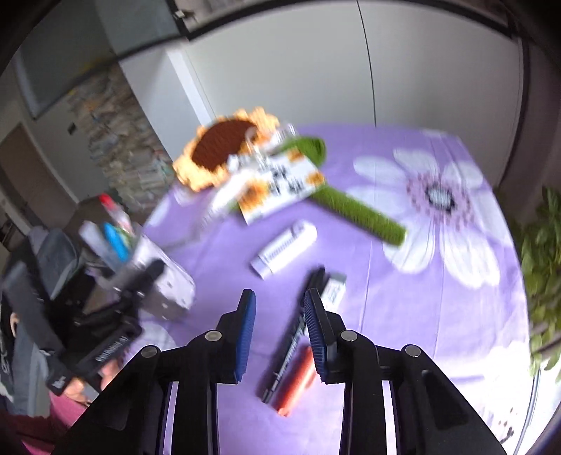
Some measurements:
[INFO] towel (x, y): No towel visible.
[INFO] pixel of the orange pen: (297, 382)
[INFO] black marker in frame: Yes.
